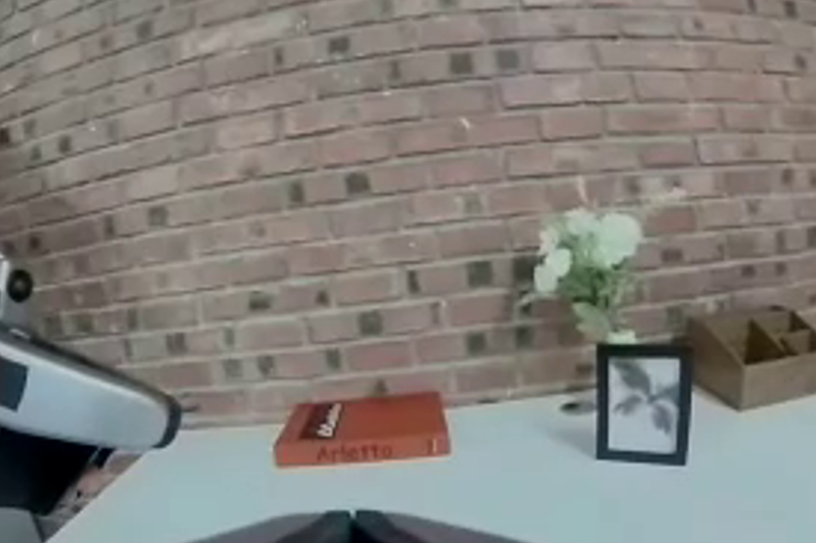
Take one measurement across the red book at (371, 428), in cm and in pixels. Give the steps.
Physical size: about 24.6 cm
Opposite edges: (281, 435), (447, 423)
Apparent size = sqrt((447 - 281)^2 + (435 - 423)^2) = 166 px
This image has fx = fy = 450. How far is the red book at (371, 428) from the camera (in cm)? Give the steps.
Distance = focal length * physical size / apparent size = 450 * 24.6 / 166 = 66.7 cm
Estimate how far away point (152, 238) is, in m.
0.767
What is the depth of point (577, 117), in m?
0.680
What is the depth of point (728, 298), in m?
0.698
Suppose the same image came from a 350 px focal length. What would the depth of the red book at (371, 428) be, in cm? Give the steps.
Distance = focal length * physical size / apparent size = 350 * 24.6 / 166 = 51.9 cm
